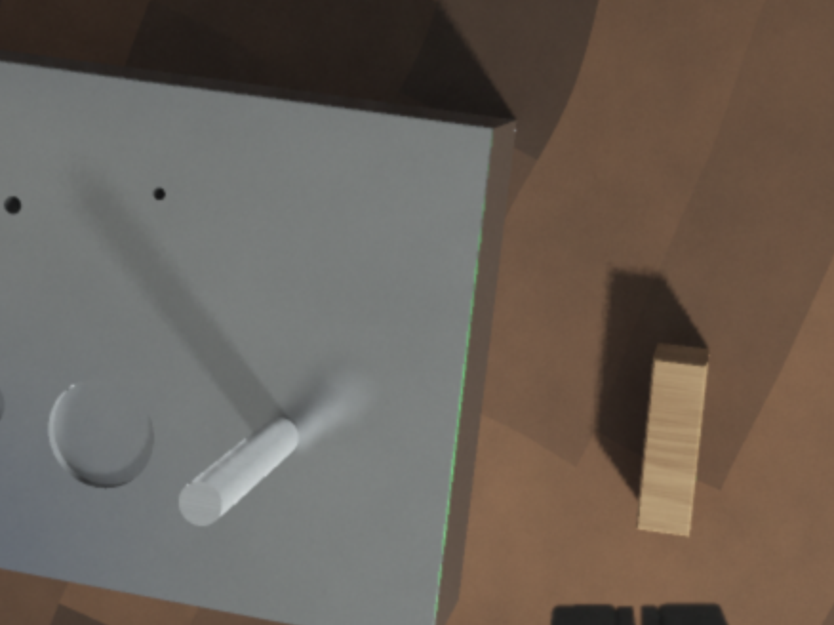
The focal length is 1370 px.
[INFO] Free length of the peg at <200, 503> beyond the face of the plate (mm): 68
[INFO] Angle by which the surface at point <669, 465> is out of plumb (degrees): 90
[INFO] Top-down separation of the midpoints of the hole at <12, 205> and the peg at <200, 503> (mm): 122
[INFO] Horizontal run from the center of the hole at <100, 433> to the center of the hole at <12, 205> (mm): 85
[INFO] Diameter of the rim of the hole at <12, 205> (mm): 6
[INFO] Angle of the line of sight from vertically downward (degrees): 18
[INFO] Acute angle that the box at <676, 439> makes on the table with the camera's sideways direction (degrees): 86
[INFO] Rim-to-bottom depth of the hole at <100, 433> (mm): 4
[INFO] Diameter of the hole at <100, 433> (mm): 39
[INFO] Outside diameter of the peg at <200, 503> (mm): 13
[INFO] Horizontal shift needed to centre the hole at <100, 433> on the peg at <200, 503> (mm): 65
